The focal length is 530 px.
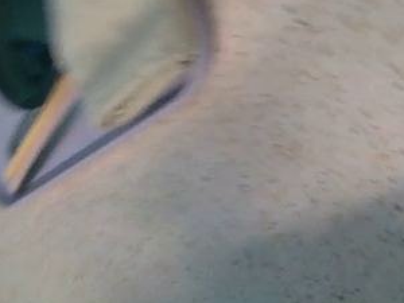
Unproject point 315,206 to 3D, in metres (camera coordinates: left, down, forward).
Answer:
(-0.056, 0.027, 0.256)

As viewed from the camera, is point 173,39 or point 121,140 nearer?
point 173,39

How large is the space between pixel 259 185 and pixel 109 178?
0.139 metres

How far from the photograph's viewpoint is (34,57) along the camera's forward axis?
0.398 meters

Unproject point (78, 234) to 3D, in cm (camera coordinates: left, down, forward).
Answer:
(9.5, 6.6, 42.6)

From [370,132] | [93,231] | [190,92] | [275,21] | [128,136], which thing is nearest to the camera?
[370,132]

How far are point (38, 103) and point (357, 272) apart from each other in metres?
0.257

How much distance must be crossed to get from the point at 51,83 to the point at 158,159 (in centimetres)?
9.7

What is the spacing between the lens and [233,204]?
0.298 m

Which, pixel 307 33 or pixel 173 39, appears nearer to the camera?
pixel 307 33

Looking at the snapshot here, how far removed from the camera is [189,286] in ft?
1.106

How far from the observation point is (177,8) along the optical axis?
27.2cm

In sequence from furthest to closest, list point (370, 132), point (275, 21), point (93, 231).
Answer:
point (93, 231)
point (275, 21)
point (370, 132)

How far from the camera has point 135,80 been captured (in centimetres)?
27.9

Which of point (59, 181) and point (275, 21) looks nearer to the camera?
point (275, 21)

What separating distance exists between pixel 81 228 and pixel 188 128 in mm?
154

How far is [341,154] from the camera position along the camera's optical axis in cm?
24.1

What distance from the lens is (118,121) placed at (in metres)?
0.309

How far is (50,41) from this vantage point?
0.381 metres

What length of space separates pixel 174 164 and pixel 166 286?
0.086 meters

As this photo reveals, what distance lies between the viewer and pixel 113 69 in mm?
290

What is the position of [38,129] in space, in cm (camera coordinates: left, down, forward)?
(12.2, -1.5, 42.2)

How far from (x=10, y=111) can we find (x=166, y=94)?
8.05 inches
